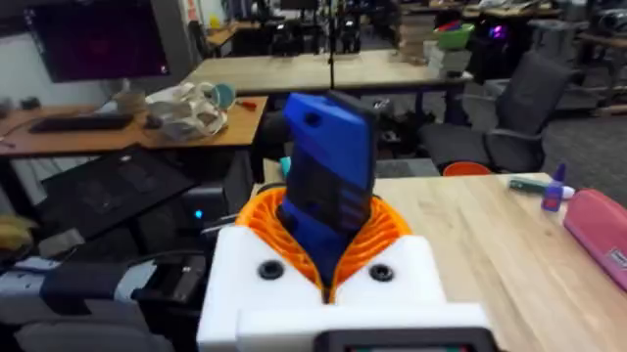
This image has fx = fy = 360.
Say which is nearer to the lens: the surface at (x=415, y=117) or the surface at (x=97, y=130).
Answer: The surface at (x=97, y=130)
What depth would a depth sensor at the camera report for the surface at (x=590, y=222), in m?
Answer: 0.70 meters
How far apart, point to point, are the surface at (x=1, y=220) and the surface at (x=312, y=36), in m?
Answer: 3.64 meters
